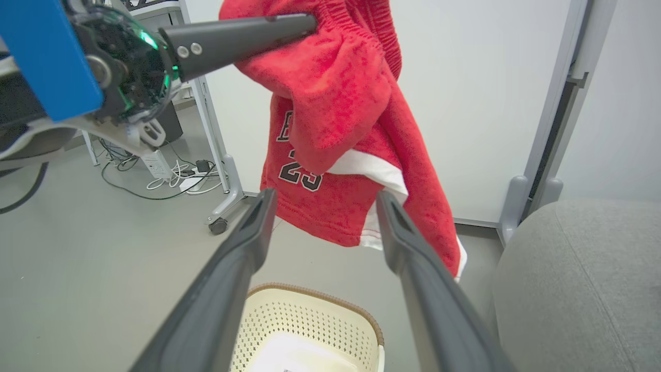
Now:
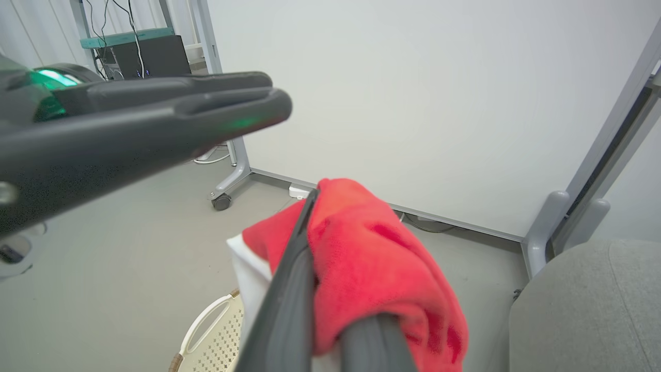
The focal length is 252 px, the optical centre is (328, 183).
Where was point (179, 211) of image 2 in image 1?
[177, 239]
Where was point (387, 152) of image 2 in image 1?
hidden
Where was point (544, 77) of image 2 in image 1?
[486, 82]
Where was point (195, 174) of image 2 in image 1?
[189, 205]
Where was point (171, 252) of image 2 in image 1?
[173, 278]
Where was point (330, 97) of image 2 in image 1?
hidden
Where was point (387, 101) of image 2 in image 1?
hidden
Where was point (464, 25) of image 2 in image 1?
[416, 48]
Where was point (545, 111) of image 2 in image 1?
[493, 110]
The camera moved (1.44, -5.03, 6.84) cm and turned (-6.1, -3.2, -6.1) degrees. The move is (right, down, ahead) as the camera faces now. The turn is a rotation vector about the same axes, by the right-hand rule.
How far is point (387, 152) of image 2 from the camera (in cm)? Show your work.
Match in image 1: hidden, so can't triangulate
Depth ≈ 69.4 cm
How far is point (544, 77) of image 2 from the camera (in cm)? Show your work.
Match in image 1: (486, 82)
Lens distortion: too large to triangulate
Depth ≈ 46.4 cm
